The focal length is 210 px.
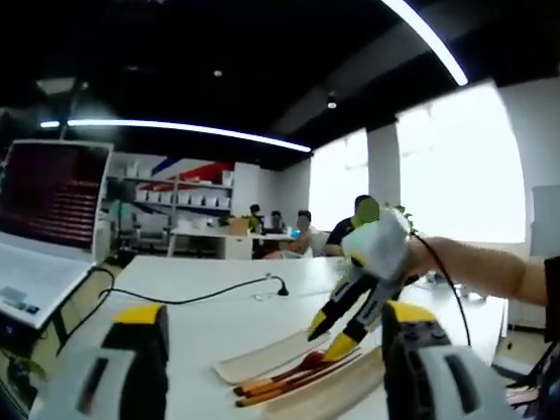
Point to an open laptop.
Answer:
[48, 196]

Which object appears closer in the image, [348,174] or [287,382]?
[287,382]

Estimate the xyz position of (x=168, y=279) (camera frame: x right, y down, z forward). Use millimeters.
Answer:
(-398, 245, 645)

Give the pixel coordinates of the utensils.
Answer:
[281, 378]

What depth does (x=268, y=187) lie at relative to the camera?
5.661m

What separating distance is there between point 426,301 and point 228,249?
269.4cm

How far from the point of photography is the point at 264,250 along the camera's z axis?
3.485 m

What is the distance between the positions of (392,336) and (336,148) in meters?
4.176

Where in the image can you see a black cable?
(200,297)

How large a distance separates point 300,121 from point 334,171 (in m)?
1.141

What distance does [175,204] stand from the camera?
14.832 feet

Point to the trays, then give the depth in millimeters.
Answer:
[265,355], 292 millimeters

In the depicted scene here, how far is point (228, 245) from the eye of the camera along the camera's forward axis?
114.66 inches

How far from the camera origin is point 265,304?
1.767 ft

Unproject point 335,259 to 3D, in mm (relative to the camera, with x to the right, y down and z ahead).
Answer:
(377, 337, 1368)

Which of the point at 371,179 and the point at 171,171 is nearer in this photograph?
the point at 371,179

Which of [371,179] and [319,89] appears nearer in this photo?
[319,89]

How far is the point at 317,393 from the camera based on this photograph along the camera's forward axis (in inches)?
7.76

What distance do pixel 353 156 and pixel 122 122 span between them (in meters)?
4.198

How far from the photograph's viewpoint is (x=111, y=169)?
382.3 centimetres

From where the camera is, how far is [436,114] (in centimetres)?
203.2
